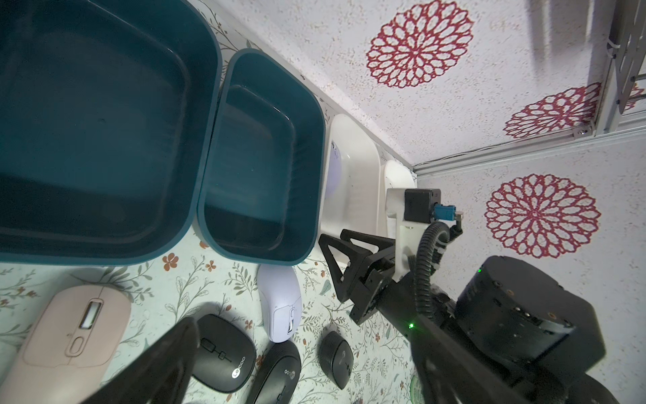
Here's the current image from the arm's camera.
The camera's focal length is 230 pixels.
Tell me how far the end effector's fingertips are from the black mouse seen at (335, 355). Use cm. Round it.

roughly 33 centimeters

For alignment with the black mice seen at (225, 355), is a left correction of the hand required?

yes

How far would the fingers have to move in a straight line to touch the white mouse seen at (281, 303)? Use cm. Round it.

roughly 22 centimeters

vertical offset of the black mice seen at (225, 355) from the tool axis in the gripper's frame? Use cm. Round it.

17 centimeters down

